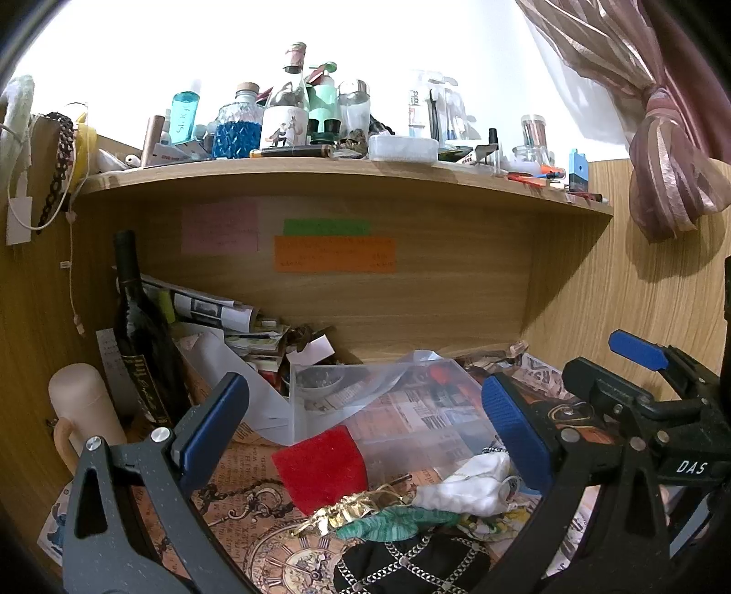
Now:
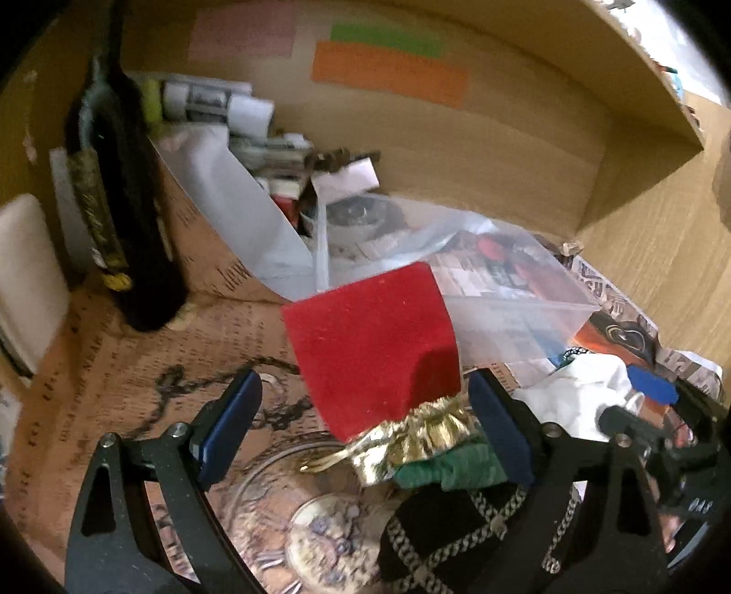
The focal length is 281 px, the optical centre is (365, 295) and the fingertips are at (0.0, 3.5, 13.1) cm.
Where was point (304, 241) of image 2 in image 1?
[287, 400]
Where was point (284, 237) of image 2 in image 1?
[273, 399]
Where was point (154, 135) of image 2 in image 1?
[175, 336]
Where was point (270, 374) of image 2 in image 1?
[271, 488]
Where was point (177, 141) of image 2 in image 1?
[191, 341]
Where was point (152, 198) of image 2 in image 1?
[182, 382]
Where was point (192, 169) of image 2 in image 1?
[204, 359]
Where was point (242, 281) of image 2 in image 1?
[248, 434]
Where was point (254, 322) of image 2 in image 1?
[258, 458]
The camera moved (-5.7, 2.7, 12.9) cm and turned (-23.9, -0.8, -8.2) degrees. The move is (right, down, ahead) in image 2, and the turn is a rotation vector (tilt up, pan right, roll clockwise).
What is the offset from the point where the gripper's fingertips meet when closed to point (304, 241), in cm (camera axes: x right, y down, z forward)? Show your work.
In image 1: (287, 400)
Lens distortion: too large to triangulate
Estimated depth ≈ 29.2 cm
Right of the camera ≈ -6.5 cm
Down from the camera ≈ -5.7 cm
From the fingertips = (right, down, depth) - fingertips = (-6.5, -5.7, 29.2) - (0.0, 3.5, 13.1) = (-6.5, -9.2, 16.1) cm
Would the fingertips close on that exact spot? no
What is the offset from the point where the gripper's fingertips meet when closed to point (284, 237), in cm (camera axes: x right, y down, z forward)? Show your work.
In image 1: (273, 399)
Lens distortion: too large to triangulate
Estimated depth ≈ 27.2 cm
Right of the camera ≈ -8.1 cm
Down from the camera ≈ -5.9 cm
From the fingertips = (right, down, depth) - fingertips = (-8.1, -5.9, 27.2) - (0.0, 3.5, 13.1) = (-8.1, -9.4, 14.1) cm
Would the fingertips close on that exact spot? no
